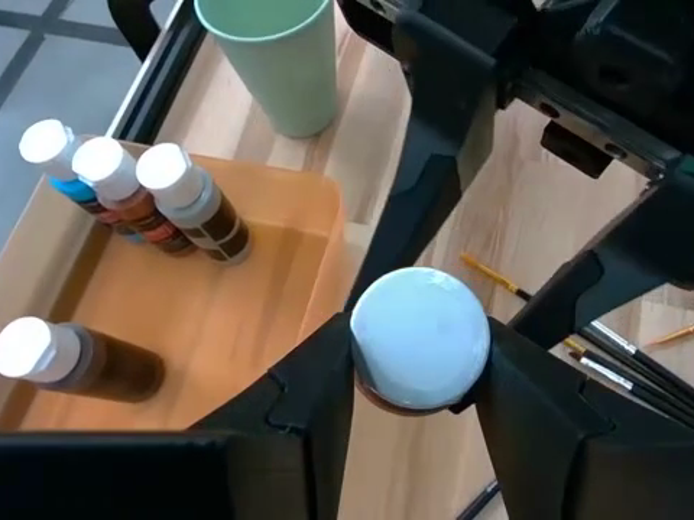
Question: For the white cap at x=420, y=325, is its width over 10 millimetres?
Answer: yes

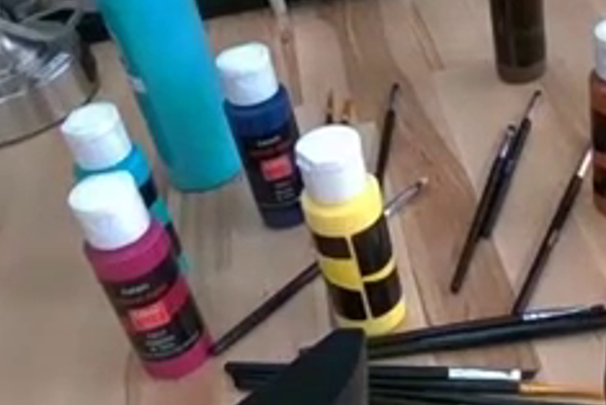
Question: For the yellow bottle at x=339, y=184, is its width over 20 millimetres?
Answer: yes

